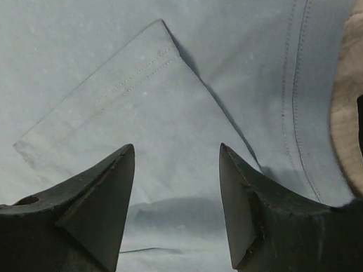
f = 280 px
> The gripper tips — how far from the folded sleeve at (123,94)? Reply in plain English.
Something like 8.0 cm.
